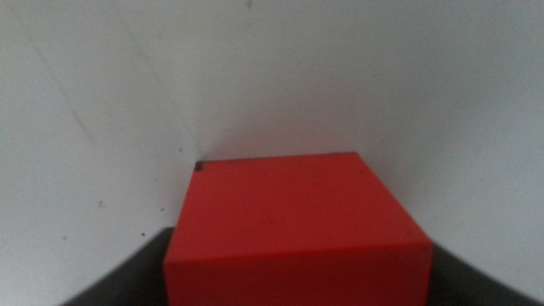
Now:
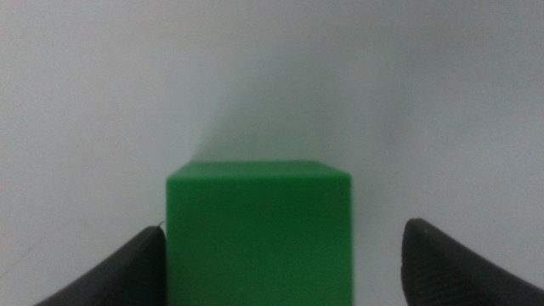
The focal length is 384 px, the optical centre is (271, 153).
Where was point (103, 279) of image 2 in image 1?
on the gripper
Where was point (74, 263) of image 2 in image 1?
out of view
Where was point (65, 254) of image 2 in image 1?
out of view
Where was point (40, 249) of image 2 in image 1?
out of view
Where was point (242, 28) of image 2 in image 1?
out of view
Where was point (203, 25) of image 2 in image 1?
out of view
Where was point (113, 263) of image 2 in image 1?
on the gripper
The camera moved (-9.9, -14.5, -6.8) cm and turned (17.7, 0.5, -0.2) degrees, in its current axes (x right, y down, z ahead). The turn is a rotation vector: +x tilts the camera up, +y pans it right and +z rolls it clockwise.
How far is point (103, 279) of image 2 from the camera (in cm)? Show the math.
Same point in image 1: it moves with the camera, so can't triangulate
Depth by eye ~ 8.5 cm
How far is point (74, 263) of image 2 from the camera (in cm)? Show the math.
Same point in image 1: out of view, so can't triangulate
Depth by eye ~ 16.3 cm
